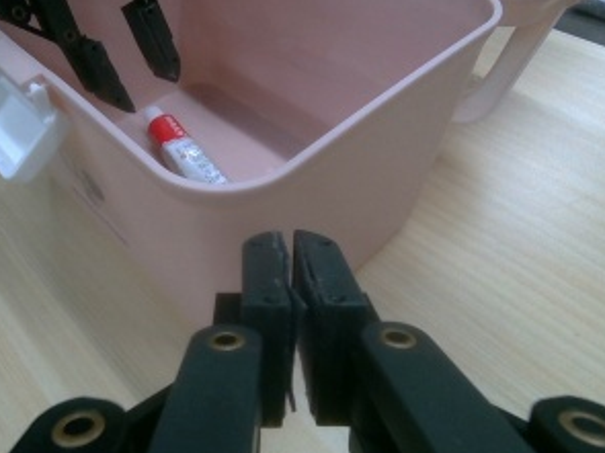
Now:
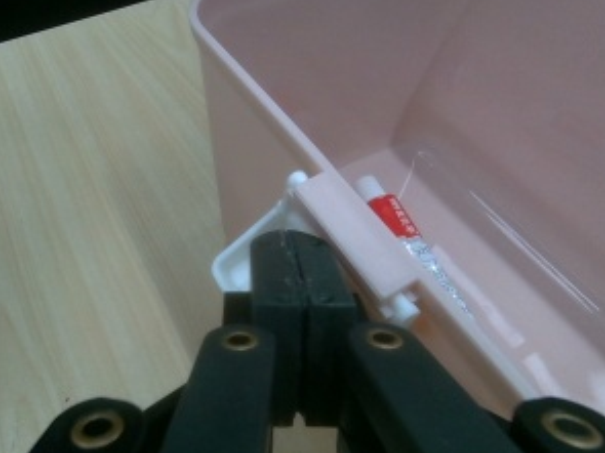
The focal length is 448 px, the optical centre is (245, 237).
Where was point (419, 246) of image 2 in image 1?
[187, 142]
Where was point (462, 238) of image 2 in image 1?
[233, 139]
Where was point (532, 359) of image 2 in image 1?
hidden
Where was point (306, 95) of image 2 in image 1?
hidden
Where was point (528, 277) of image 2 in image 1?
[280, 154]
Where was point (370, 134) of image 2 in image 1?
[156, 79]
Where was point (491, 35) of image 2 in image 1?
out of view
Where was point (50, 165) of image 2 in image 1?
out of view
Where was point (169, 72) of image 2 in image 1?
out of view
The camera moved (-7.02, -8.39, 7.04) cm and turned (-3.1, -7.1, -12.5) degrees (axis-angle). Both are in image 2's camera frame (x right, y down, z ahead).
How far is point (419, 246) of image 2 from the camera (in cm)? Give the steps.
Same point in image 1: (187, 142)
Lens distortion: small
Without the rotation = (187, 142) rotated by (3.1, 7.1, 12.5) degrees = (267, 113)
Shift in x = 267 - 419 = -152 px
Pixels from centre = 267 - 245 = 22 px
Depth = (focal length * move right - pixels from centre * move ahead) / shift = (448 * (-7.02) - 22 * 7.04) / (-152) = (-3144.96 - 154.88) / (-152) = -3299.84 / (-152) = 21.7 cm
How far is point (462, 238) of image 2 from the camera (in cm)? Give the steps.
Same point in image 1: (233, 139)
Lens distortion: small
Without the rotation = (233, 139) rotated by (3.1, 7.1, 12.5) degrees = (313, 118)
Shift in x = 313 - 462 = -149 px
Pixels from centre = 313 - 245 = 68 px
Depth = (focal length * move right - pixels from centre * move ahead) / shift = (448 * (-7.02) - 68 * 7.04) / (-149) = (-3144.96 - 478.72) / (-149) = -3623.68 / (-149) = 24.3 cm
